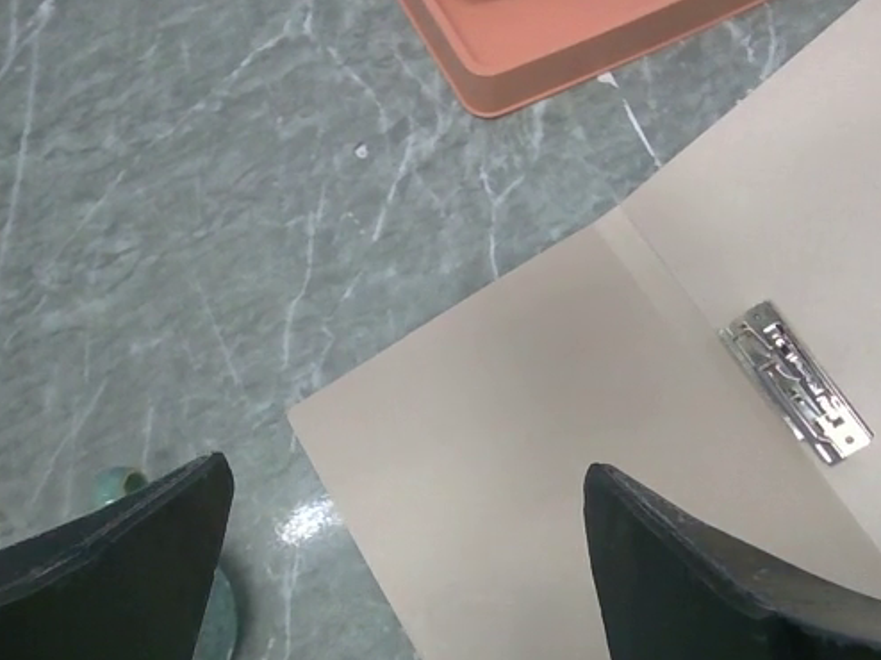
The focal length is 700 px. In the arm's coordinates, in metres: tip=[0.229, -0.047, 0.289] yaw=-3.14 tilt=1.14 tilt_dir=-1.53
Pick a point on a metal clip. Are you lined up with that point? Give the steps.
Metal clip: pixel (760, 339)
Where the gripper would land if lowered straight down: (466, 539)
Gap right in the picture ~ 0.181 m
Gap up in the picture ~ 0.122 m
Picture right, in the arm's axes = (cos(yaw), sin(yaw)) = (cos(-3.14), sin(-3.14)) = (-1.000, -0.002)
Picture up, in the arm's axes = (-sin(yaw), cos(yaw)) = (0.002, -1.000)
Move = gap right * picture right + gap up * picture up = 0.181 * (-1.000, -0.002) + 0.122 * (0.002, -1.000) = (-0.181, -0.122) m
Goal = tip + move = (0.229, -0.047) + (-0.181, -0.122) = (0.048, -0.169) m
Distance to move = sqrt((-0.181)**2 + (-0.122)**2) = 0.218 m
Lined up (within 0.02 m)? 0.218 >= 0.02, so no
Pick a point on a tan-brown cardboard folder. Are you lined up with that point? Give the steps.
Tan-brown cardboard folder: pixel (471, 393)
Where the gripper would land if lowered straight down: (466, 539)
Gap right in the picture ~ 0.003 m
Gap up in the picture ~ 0.091 m
Picture right, in the arm's axes = (cos(yaw), sin(yaw)) = (cos(-3.14), sin(-3.14)) = (-1.000, -0.002)
Picture up, in the arm's axes = (-sin(yaw), cos(yaw)) = (0.002, -1.000)
Move = gap right * picture right + gap up * picture up = 0.003 * (-1.000, -0.002) + 0.091 * (0.002, -1.000) = (-0.003, -0.091) m
Goal = tip + move = (0.229, -0.047) + (-0.003, -0.091) = (0.226, -0.138) m
Distance to move = sqrt((-0.003)**2 + (-0.091)**2) = 0.091 m
Lined up (within 0.02 m)? 0.091 >= 0.02, so no
